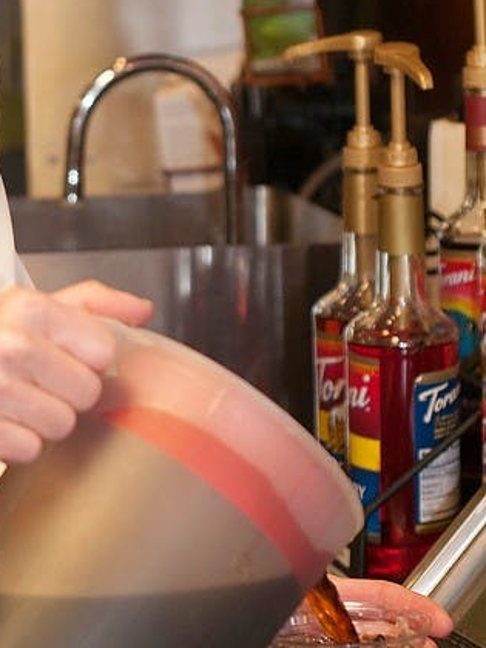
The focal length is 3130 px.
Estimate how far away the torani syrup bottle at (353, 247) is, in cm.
208.9
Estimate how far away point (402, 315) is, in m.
1.989
